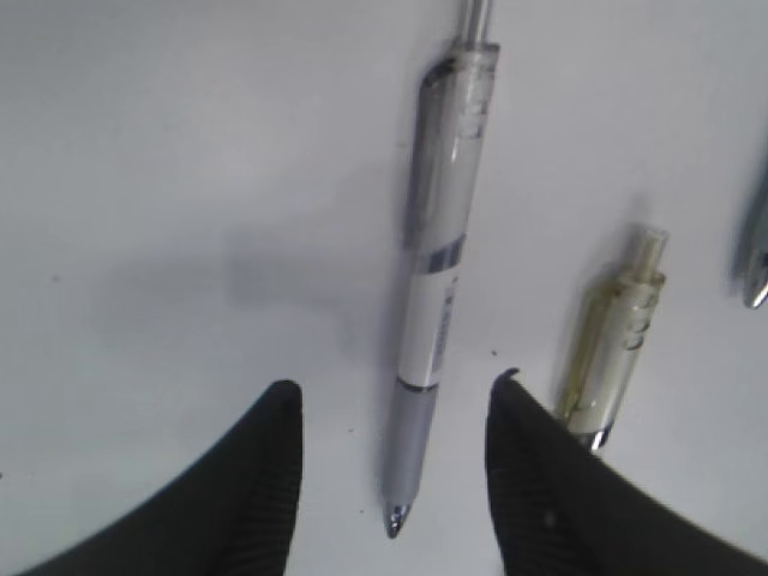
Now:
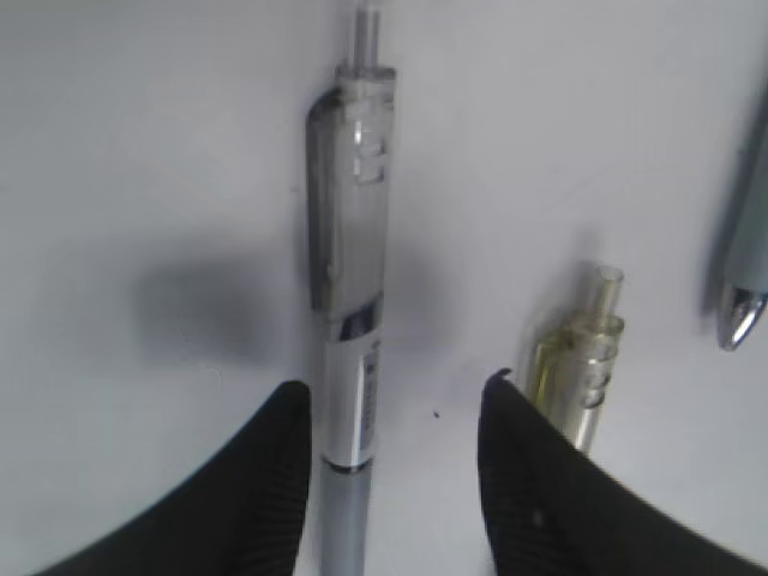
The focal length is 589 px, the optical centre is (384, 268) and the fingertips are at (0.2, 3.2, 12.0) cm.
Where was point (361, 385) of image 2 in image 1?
[439, 314]
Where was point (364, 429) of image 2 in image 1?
[436, 354]
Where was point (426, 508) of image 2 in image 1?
[478, 436]
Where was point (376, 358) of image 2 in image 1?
[453, 292]
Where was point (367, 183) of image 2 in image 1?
[466, 138]
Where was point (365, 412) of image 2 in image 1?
[439, 339]
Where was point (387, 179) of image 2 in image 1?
[482, 136]
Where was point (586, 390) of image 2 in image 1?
[628, 334]
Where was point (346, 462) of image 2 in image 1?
[419, 383]
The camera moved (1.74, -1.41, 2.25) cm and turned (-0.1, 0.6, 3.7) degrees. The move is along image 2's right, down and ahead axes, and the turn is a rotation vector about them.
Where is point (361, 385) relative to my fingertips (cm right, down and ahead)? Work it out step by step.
In image 1: (439, 314)
Lens distortion: small
Corrected for the turn = (439, 314) rotated by (0.1, -0.6, -3.7) degrees = (436, 309)
Disparity in y = 309 - 385 = -76 px
Pixels from centre = 309 - 268 = 41 px
Depth = (focal length * move down - pixels from centre * move ahead) / disparity = (589 * (-1.41) - 41 * 2.25) / (-76) = (-830.49 - 92.25) / (-76) = -922.74 / (-76) = 12.1 cm
Right of the camera = (x - centre x) * depth / focal length = (361 - 384) * 12.1 / 589 = -0.5 cm
Down from the camera = (y - centre y) * depth / focal length = (385 - 268) * 12.1 / 589 = 2.4 cm
Offset = (right, down, depth) - fingertips = (-0.5, 2.4, 12.1) - (0.2, 3.2, 12.0) = (-0.7, -0.8, 0.1) cm
Would closing now pinch that exact spot? yes
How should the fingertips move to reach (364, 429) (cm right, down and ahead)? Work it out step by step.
In image 1: (436, 354)
Lens distortion: small
Corrected for the turn = (436, 354) rotated by (0.1, -0.6, -3.7) degrees = (435, 350)
Disparity in y = 350 - 429 = -79 px
Pixels from centre = 350 - 268 = 82 px
Depth = (focal length * move down - pixels from centre * move ahead) / disparity = (589 * (-1.41) - 82 * 2.25) / (-79) = (-830.49 - 184.5) / (-79) = -1014.99 / (-79) = 12.8 cm
Right of the camera = (x - centre x) * depth / focal length = (364 - 384) * 12.8 / 589 = -0.4 cm
Down from the camera = (y - centre y) * depth / focal length = (429 - 268) * 12.8 / 589 = 3.5 cm
Offset = (right, down, depth) - fingertips = (-0.4, 3.5, 12.8) - (0.2, 3.2, 12.0) = (-0.6, 0.3, 0.8) cm
Would closing now pinch that exact spot? maybe
